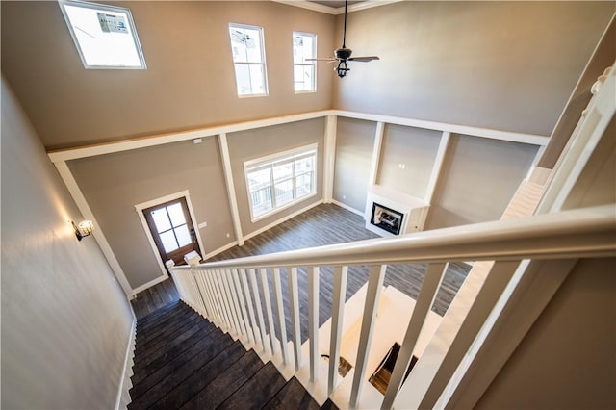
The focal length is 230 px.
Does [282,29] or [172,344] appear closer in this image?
[172,344]

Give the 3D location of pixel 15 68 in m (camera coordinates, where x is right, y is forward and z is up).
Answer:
(-3.59, 2.85, 1.67)

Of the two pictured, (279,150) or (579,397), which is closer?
(579,397)

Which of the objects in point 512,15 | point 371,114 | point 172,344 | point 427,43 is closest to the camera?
point 172,344

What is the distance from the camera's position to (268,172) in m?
6.11

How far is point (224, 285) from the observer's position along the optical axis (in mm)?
2064

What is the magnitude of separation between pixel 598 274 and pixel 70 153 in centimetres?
491

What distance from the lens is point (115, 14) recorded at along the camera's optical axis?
11.0ft

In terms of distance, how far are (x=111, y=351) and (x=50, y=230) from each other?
1.24 meters

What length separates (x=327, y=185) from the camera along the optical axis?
7695 millimetres

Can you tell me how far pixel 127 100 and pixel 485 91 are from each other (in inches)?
243

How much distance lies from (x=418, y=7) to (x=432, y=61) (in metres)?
1.06

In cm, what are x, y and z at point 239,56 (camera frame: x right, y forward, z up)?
(-139, 469, 301)

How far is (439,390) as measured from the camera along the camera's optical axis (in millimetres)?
676

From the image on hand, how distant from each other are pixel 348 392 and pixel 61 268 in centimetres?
234

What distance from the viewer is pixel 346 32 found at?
5.82 meters

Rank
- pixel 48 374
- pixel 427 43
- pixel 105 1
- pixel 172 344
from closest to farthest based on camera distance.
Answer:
pixel 48 374, pixel 172 344, pixel 105 1, pixel 427 43

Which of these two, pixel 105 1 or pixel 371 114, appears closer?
pixel 105 1

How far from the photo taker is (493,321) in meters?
0.51

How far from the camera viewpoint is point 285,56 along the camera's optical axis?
17.5 ft

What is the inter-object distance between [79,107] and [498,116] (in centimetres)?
683

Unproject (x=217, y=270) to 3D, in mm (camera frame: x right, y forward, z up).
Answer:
(-801, 2041, -580)

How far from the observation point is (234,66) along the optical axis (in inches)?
182
